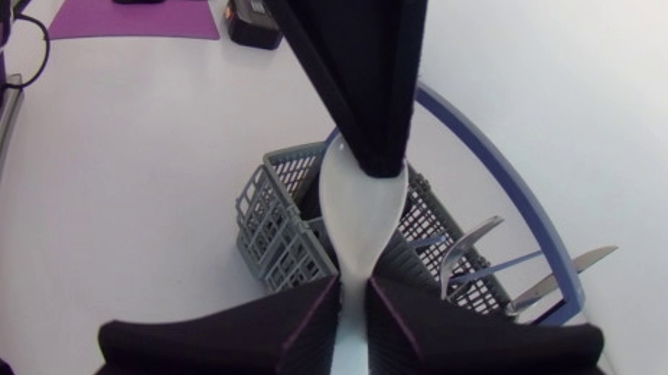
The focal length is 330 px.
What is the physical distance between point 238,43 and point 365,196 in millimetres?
583

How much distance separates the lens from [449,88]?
79.6 cm

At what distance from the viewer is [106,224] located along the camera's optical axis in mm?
256

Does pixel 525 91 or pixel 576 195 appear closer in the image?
pixel 576 195

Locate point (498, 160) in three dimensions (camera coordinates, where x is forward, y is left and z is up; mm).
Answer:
(178, -98, 16)

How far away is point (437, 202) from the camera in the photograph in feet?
1.031

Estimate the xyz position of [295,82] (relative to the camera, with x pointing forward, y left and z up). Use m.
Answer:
(0.564, 0.071, 0.187)

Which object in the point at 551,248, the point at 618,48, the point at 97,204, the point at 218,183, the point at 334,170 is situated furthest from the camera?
the point at 618,48

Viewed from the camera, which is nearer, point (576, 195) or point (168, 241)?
point (168, 241)

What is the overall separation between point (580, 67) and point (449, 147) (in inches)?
14.12

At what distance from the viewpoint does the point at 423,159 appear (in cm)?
58.9

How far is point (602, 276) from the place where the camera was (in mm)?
506

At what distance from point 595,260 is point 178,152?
17.03 inches

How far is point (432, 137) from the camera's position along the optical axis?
669 millimetres

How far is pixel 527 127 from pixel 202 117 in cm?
65.3

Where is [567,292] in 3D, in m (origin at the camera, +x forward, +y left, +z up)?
(0.147, -0.134, -0.060)

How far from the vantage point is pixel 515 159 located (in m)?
0.671

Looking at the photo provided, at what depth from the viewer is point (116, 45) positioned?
41.7cm

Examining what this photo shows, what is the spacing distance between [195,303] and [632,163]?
0.752m

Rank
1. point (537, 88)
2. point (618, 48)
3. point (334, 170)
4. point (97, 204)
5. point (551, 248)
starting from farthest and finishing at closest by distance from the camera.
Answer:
1. point (537, 88)
2. point (618, 48)
3. point (97, 204)
4. point (551, 248)
5. point (334, 170)

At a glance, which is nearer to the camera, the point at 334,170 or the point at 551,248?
the point at 334,170

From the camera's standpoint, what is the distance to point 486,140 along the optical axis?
7.44 inches
